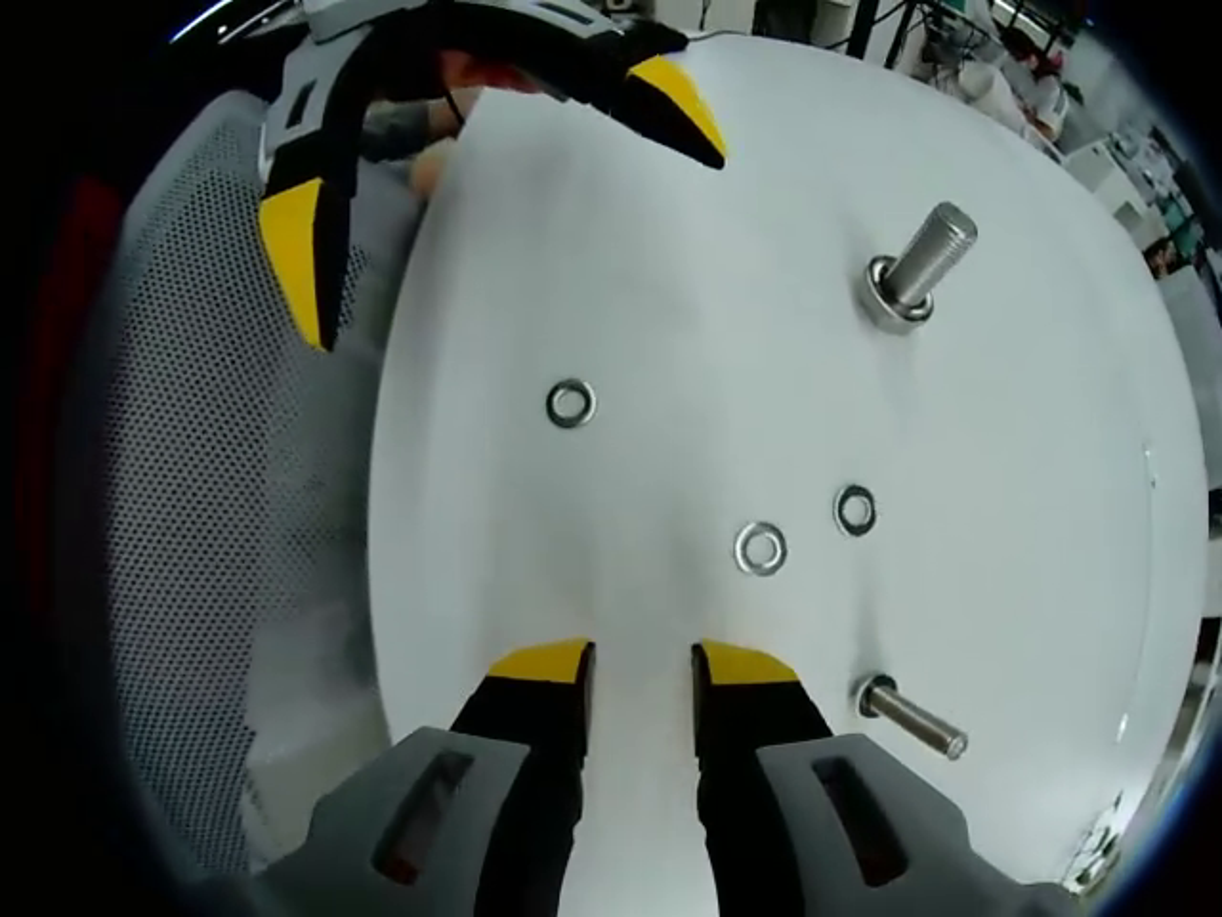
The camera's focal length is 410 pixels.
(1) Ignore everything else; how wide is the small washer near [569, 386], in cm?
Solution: Side to side, the width of the small washer near [569, 386] is about 1.9cm.
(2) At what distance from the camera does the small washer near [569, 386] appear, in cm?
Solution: The range from the camera to the small washer near [569, 386] is 15.3cm.
